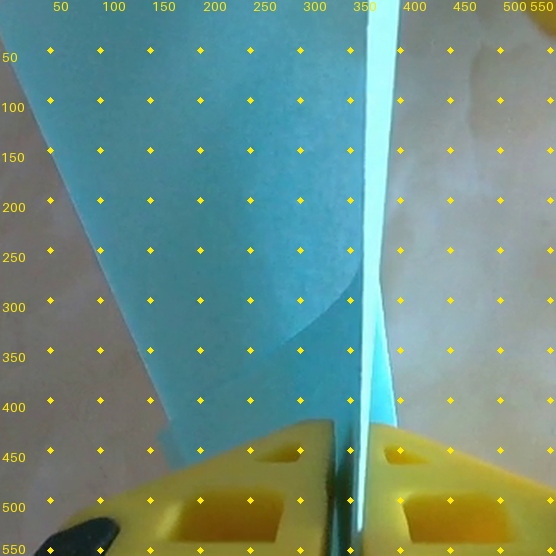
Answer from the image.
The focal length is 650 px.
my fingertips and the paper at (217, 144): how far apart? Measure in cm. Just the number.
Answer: 6.4
